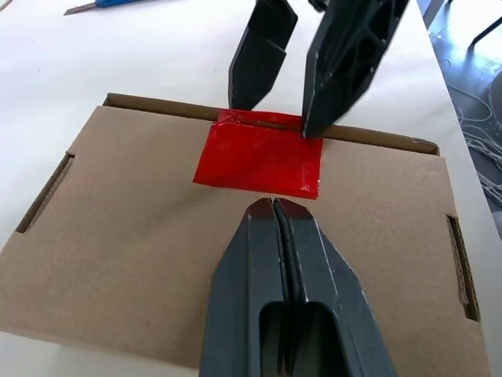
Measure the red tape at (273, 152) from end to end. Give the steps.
Real size ≈ 4.6 cm
Opposite edges: (205, 144), (320, 159)
Size in pixels = sqrt((320 - 205)^2 + (159 - 144)^2) = 116 px
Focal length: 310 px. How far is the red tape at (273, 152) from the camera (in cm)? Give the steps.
Depth = focal length * real size / size in pixels = 310 * 4.6 / 116 = 12.3 cm
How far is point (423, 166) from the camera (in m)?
0.118
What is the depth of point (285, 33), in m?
0.158
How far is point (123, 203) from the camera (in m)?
0.107
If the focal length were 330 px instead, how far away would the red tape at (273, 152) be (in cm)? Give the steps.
Depth = focal length * real size / size in pixels = 330 * 4.6 / 116 = 13.1 cm
